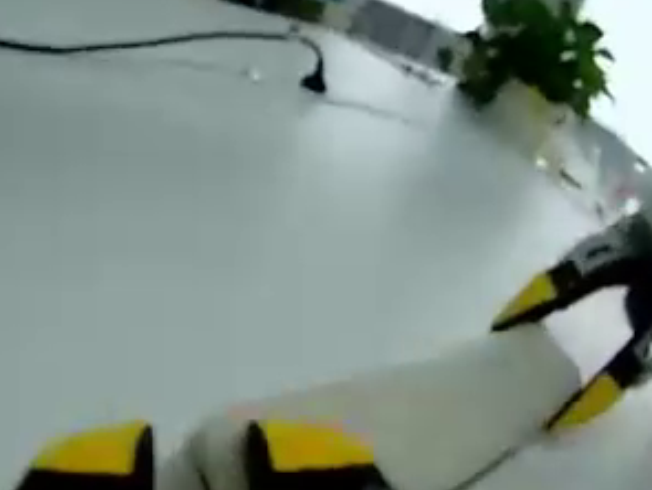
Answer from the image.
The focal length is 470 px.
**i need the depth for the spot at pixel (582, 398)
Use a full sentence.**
By my estimate, the spot at pixel (582, 398) is 221 millimeters from the camera.

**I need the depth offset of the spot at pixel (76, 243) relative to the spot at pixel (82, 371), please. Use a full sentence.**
The spot at pixel (76, 243) is farther from the camera than the spot at pixel (82, 371) by 45 millimeters.

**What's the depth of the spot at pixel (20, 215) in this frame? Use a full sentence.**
Seen from the camera, the spot at pixel (20, 215) lies at a depth of 183 millimeters.

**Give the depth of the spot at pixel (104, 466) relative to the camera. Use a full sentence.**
The range from the camera to the spot at pixel (104, 466) is 83 millimeters.

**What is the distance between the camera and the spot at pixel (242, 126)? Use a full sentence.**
From where the picture was taken, the spot at pixel (242, 126) is about 373 millimeters away.

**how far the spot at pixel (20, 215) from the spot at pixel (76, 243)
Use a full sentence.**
Measured in 3D, the distance from the spot at pixel (20, 215) to the spot at pixel (76, 243) is 33 millimeters.

